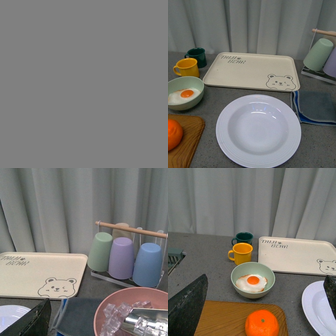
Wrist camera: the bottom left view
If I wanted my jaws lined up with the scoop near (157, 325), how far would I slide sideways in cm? 9.0 right
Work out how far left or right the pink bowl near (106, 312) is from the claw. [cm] 0.5 left
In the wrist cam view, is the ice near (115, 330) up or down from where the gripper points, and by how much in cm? 21.3 down
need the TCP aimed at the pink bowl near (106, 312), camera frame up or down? down
